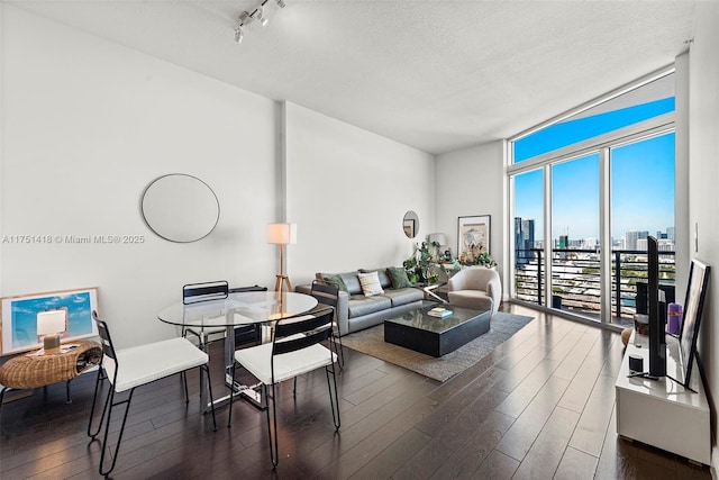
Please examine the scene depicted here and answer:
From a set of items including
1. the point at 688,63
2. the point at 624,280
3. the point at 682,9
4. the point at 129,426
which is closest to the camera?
the point at 129,426

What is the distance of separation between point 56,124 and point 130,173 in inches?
26.5

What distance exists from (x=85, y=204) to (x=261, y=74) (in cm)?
236

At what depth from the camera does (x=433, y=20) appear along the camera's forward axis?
9.36 ft

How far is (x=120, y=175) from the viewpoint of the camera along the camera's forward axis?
3.22 metres

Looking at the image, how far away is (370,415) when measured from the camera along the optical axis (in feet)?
7.51

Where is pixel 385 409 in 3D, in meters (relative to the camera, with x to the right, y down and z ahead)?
(0.20, 1.29, 2.36)

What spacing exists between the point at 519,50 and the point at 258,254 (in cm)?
396

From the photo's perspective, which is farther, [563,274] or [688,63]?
[563,274]

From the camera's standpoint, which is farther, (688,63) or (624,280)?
(624,280)

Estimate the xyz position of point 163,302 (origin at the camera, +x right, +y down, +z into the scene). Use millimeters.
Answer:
(-2198, 705, 3473)

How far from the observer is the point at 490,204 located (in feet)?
21.0

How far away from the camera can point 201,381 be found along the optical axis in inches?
90.4

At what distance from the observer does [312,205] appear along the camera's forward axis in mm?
4910

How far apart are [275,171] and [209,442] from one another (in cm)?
346

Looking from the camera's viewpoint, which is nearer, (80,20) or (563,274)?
(80,20)

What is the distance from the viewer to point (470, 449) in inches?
75.5

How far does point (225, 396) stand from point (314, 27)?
3400 mm

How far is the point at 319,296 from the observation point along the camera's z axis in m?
3.54

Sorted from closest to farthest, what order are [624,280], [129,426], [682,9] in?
[129,426] < [682,9] < [624,280]

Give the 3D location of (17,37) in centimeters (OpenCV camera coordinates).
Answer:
(-297, -175, 269)

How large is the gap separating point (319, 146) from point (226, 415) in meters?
3.92

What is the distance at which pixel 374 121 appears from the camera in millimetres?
5398
